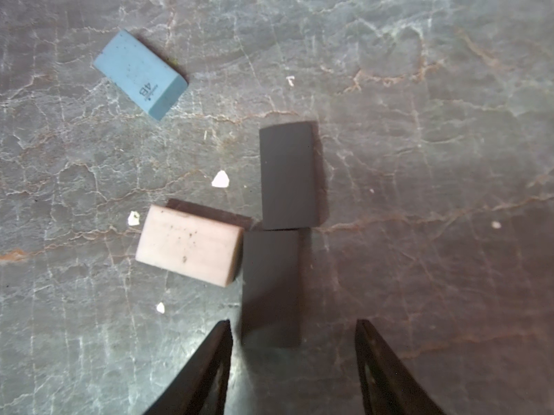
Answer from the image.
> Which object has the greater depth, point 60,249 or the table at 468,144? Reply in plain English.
Point 60,249 is further.
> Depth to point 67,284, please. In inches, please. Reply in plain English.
Point 67,284 sits about 4.9 inches away.
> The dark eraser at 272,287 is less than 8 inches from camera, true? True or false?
True
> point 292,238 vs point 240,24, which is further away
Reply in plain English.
Point 240,24 sits farther back.
